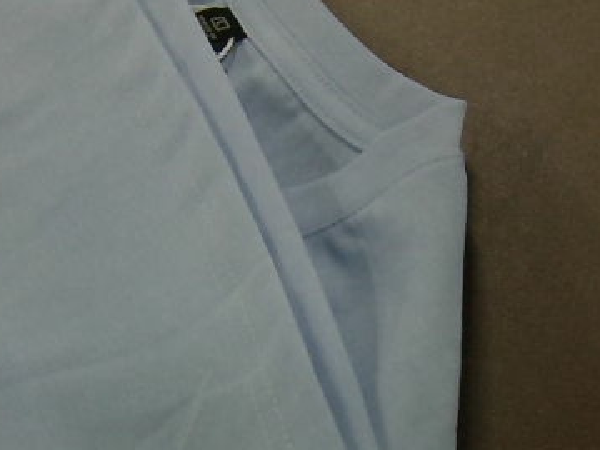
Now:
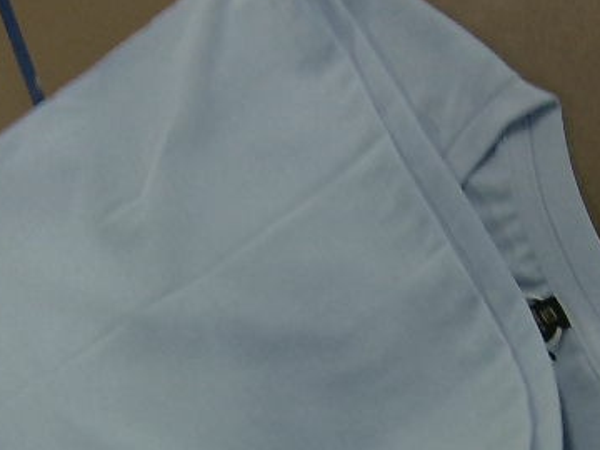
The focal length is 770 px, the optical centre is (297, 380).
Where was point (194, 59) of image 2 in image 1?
out of view
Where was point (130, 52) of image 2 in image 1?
out of view
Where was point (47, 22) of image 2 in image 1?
out of view
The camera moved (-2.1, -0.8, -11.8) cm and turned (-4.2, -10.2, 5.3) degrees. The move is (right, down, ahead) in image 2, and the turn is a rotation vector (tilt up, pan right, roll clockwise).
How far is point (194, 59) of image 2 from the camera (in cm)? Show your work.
Same point in image 1: out of view, so can't triangulate
Depth ≈ 42.0 cm
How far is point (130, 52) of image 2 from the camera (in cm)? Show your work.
Same point in image 1: out of view, so can't triangulate
Depth ≈ 44.4 cm
